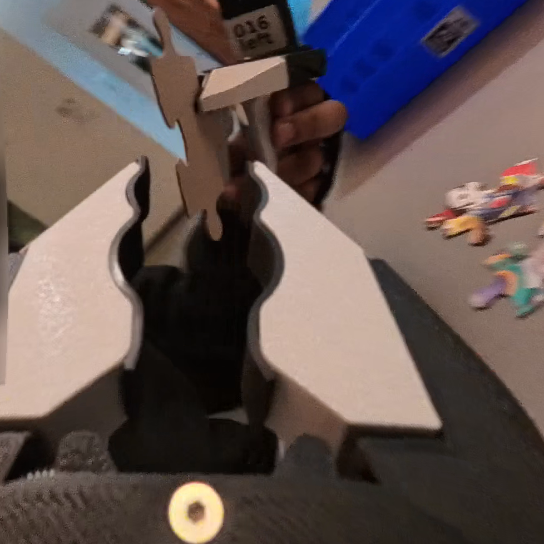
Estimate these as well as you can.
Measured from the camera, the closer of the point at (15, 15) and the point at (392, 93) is the point at (392, 93).
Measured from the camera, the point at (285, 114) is 24.3 cm away.
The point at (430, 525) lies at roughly 5.7 cm from the camera.
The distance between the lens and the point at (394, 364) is 7.8 cm.
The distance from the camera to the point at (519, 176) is 30.8 cm.
